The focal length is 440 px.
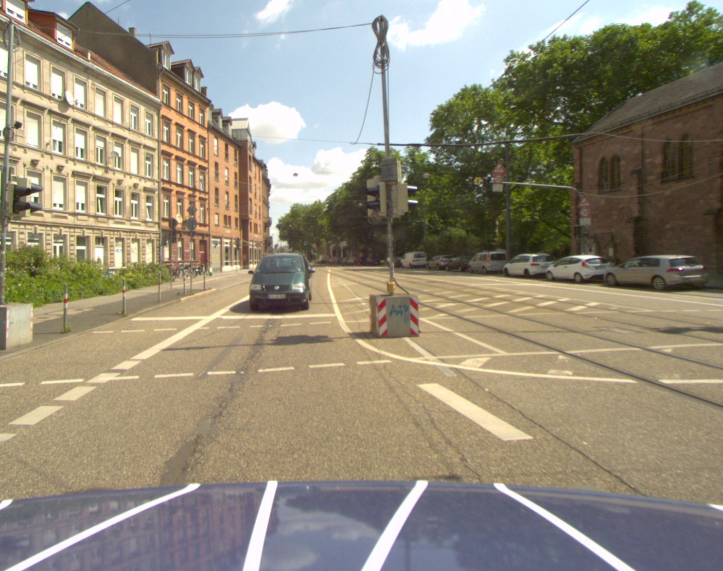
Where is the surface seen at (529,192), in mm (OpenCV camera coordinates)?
(18816, -11089, 56669)

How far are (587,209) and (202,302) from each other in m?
23.7

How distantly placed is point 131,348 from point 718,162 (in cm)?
3036

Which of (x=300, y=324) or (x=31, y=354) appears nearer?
(x=31, y=354)

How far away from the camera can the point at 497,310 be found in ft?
43.6

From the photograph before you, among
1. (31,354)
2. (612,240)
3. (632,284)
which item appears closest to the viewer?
(31,354)

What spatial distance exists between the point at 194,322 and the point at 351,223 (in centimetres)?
6603

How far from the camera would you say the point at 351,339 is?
8.79 meters

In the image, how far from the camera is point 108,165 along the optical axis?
28.1 meters

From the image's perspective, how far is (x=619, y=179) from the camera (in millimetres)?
33577

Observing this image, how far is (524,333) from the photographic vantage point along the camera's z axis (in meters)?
9.79

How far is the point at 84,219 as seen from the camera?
26.1 meters

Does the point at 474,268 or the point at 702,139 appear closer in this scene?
the point at 702,139

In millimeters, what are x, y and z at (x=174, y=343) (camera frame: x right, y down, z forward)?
(-3772, 1177, 8343)

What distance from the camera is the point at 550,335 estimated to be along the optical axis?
31.7ft

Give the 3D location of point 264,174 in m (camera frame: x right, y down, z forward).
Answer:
(-15.28, -17.03, 65.26)

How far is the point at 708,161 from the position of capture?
2779 centimetres

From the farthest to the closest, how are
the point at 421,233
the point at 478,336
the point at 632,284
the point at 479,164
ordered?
the point at 421,233 → the point at 479,164 → the point at 632,284 → the point at 478,336

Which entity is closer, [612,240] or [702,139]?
[702,139]

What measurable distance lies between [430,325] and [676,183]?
25762 millimetres

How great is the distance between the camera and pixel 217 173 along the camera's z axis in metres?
45.6

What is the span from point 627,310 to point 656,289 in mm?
9591

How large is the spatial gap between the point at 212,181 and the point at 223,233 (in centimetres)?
610
